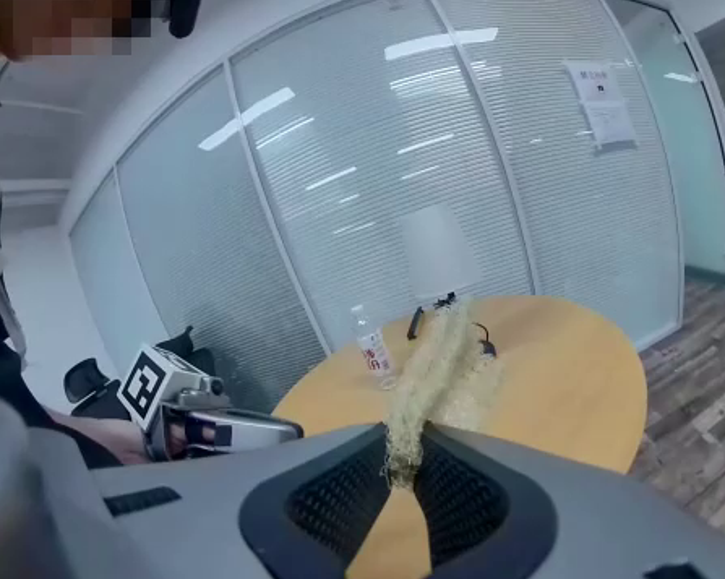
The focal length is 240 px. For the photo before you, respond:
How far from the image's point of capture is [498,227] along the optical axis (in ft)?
3.241

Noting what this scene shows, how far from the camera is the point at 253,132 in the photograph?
1141 millimetres

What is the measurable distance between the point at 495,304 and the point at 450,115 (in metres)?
0.867

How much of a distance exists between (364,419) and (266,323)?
978mm

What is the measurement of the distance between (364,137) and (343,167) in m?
0.172

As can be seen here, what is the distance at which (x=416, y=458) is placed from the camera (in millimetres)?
86

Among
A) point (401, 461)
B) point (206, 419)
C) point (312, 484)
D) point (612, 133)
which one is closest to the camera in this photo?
point (312, 484)

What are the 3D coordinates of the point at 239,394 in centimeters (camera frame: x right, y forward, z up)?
(-82.7, 148.3, -66.9)

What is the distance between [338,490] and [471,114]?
1.311m

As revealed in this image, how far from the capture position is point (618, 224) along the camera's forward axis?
82.9 centimetres

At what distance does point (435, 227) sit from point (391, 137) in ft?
2.624

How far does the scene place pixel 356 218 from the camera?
1.126 metres

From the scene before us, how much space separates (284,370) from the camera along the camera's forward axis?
4.510 feet

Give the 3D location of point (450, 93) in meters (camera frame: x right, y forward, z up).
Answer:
(0.361, 0.919, 0.916)

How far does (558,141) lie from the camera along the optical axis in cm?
83.7

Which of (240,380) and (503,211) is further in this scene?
(240,380)

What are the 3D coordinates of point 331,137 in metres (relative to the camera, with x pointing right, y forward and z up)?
(-0.164, 1.073, 0.713)

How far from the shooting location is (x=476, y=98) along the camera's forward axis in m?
0.900

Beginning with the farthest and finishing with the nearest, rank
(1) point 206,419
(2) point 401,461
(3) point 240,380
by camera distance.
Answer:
1. (3) point 240,380
2. (1) point 206,419
3. (2) point 401,461

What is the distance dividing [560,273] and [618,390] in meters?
0.921

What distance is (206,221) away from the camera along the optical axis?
50.58 inches

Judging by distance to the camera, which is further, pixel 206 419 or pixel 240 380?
pixel 240 380

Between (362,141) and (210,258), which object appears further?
(210,258)
